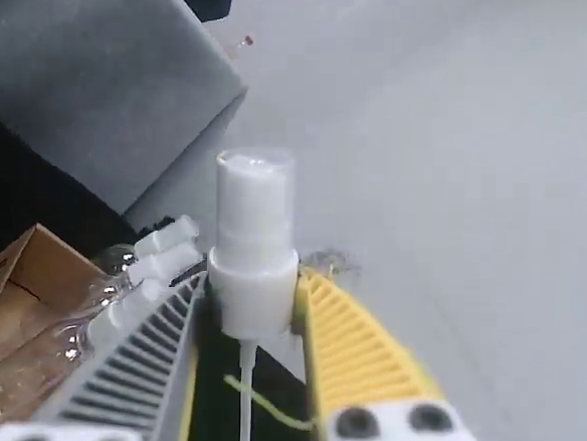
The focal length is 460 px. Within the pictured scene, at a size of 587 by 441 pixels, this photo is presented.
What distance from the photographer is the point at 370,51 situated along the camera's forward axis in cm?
106.8

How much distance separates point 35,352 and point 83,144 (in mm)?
378

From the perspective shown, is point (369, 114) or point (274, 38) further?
point (274, 38)

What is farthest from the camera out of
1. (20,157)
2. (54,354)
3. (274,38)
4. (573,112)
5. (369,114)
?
(274,38)

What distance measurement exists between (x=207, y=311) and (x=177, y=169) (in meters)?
0.548

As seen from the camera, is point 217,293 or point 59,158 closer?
point 217,293

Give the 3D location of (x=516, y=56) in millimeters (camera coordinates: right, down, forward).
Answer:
(421, -309, 876)

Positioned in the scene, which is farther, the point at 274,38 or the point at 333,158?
the point at 274,38

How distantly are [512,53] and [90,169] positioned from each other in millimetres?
783

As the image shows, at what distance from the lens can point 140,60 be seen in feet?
1.719

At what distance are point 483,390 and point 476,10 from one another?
0.744 metres

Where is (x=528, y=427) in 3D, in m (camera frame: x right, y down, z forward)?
(0.338, 0.297, 0.681)

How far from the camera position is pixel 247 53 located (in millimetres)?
1285

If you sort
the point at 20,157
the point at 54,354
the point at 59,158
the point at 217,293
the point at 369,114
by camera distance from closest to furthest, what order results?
1. the point at 217,293
2. the point at 54,354
3. the point at 20,157
4. the point at 59,158
5. the point at 369,114

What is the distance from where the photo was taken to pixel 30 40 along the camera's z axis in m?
0.475

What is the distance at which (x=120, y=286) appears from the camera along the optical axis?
278mm

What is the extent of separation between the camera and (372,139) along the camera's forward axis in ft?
3.189

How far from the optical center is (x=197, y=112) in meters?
0.589

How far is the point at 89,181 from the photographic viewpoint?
583 millimetres

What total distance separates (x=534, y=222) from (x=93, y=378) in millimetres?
802

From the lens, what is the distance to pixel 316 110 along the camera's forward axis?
1087 mm

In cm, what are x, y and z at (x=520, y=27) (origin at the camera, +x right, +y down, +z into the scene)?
(43.8, -37.3, 89.3)

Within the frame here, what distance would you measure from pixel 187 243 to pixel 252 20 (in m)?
1.177
